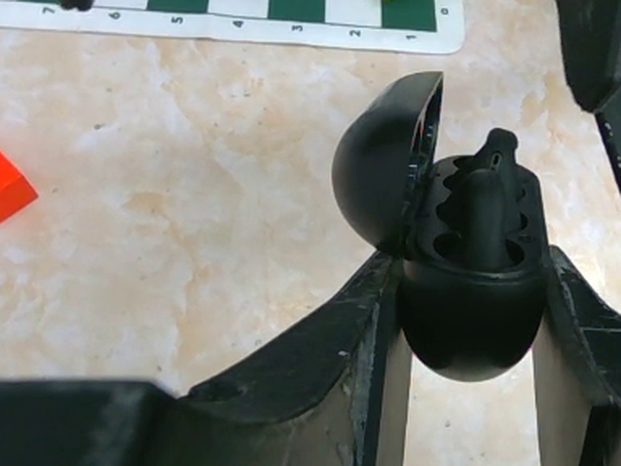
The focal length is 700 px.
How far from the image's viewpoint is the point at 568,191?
40.8 centimetres

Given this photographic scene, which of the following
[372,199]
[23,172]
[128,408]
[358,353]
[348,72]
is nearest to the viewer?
[128,408]

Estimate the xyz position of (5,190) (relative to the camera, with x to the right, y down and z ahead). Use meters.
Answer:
(-0.147, -0.023, 0.387)

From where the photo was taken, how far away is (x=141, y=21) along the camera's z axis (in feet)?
1.508

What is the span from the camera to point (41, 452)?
37 millimetres

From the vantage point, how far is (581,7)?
0.133m

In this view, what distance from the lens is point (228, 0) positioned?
46.7cm

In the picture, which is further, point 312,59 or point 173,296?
point 312,59

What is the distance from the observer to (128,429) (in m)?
0.037

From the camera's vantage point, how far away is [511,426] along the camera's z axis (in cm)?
35.2

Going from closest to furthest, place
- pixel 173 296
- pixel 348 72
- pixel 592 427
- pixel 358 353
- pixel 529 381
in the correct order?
1. pixel 592 427
2. pixel 358 353
3. pixel 529 381
4. pixel 173 296
5. pixel 348 72

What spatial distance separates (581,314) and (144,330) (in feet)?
1.009

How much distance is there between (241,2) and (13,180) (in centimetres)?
17.8

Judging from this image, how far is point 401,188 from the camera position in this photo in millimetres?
124

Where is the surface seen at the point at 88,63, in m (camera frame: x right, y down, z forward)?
(-0.129, -0.102, 0.446)

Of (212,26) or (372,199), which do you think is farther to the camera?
(212,26)

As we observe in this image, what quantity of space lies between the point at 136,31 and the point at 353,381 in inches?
16.32

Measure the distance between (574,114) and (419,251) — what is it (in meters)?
0.362

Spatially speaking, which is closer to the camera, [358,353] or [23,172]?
[358,353]

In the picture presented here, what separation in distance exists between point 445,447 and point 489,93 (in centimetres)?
22.2

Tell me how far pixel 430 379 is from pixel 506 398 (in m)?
0.041

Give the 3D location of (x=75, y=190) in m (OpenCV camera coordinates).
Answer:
(-0.123, -0.024, 0.411)

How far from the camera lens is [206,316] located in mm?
380
